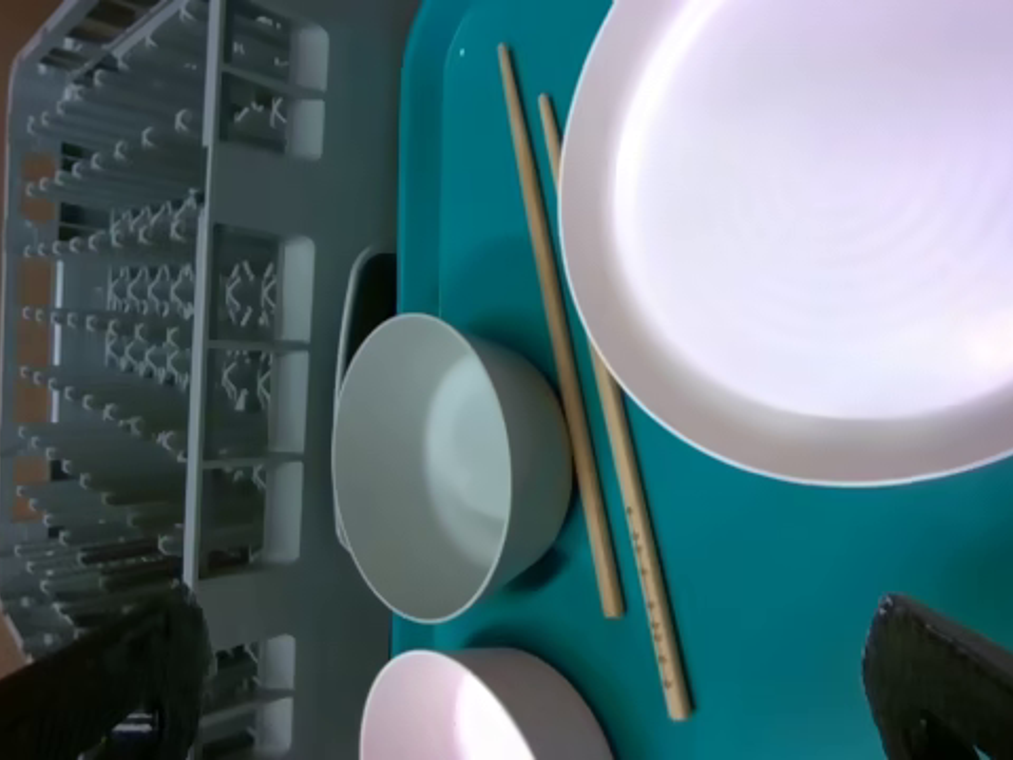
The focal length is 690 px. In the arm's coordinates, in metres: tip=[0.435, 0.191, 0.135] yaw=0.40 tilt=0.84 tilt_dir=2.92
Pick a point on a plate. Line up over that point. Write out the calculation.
Plate: pixel (902, 233)
Spot straight below the gripper: (861, 507)
Gap right in the image ≈ 0.013 m
Gap up in the image ≈ 0.077 m
Image right, in the arm's axes = (cos(yaw), sin(yaw)) = (cos(0.40), sin(0.40)) = (0.921, 0.389)
Image up, in the arm's axes = (-sin(yaw), cos(yaw)) = (-0.389, 0.921)
Move = gap right · image right + gap up · image up = 0.013 · (0.921, 0.389) + 0.077 · (-0.389, 0.921) = (-0.018, 0.076) m
Goal = tip + move = (0.435, 0.191) + (-0.018, 0.076) = (0.417, 0.267) m
Length of the move = √((-0.018)² + 0.076²) = 0.078 m
Lined up before the move (within 0.02 m)? 0.078 ≥ 0.02, so no
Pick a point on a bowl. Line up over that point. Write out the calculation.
Bowl: pixel (440, 469)
Spot straight below the gripper: (861, 507)
Gap right in the image ≈ -0.191 m
Gap up in the image ≈ -0.004 m
Image right, in the arm's axes = (cos(yaw), sin(yaw)) = (cos(0.40), sin(0.40)) = (0.921, 0.389)
Image up, in the arm's axes = (-sin(yaw), cos(yaw)) = (-0.389, 0.921)
Move = gap right · image right + gap up · image up = -0.191 · (0.921, 0.389) + (-0.004) · (-0.389, 0.921) = (-0.174, -0.078) m
Goal = tip + move = (0.435, 0.191) + (-0.174, -0.078) = (0.261, 0.113) m
Length of the move = √((-0.174)² + (-0.078)²) = 0.191 m
Lined up before the move (within 0.02 m)? 0.191 ≥ 0.02, so no
